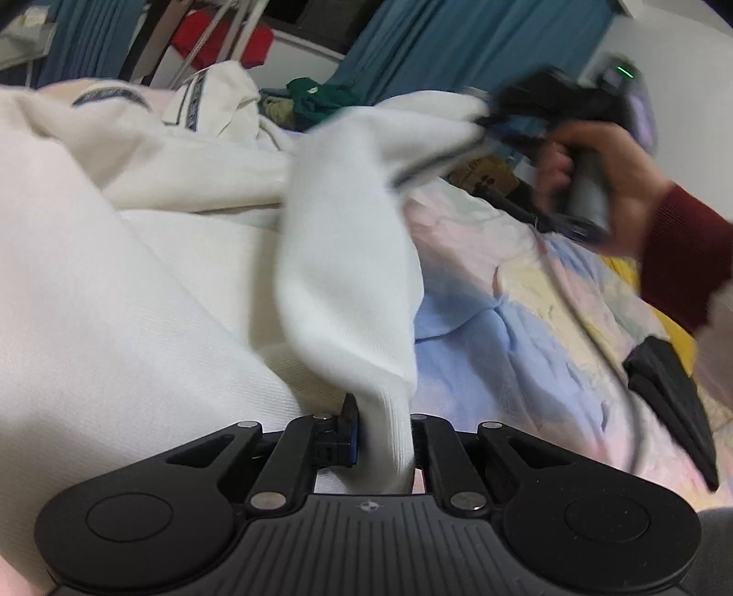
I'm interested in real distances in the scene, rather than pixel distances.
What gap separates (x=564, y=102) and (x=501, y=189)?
1950 mm

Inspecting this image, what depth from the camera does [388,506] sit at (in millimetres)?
61

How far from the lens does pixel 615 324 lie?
713mm

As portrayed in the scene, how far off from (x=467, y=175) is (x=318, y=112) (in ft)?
3.346

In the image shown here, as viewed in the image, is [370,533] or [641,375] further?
[641,375]

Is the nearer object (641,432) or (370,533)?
(370,533)

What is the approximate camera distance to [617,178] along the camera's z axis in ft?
0.607

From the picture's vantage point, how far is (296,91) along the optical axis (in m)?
1.235

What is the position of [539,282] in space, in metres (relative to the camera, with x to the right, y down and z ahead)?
(0.325, -0.075, 0.610)

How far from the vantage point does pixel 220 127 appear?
0.374 m

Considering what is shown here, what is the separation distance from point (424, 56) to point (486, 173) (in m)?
0.795

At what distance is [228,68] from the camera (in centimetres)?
39.5

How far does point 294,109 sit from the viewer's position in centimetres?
113.9

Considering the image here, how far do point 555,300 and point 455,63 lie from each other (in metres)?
1.759

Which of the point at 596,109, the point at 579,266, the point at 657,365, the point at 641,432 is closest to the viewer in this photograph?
the point at 596,109

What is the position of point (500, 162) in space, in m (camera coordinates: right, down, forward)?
(0.789, -0.969, 1.851)

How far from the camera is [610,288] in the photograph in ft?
3.054
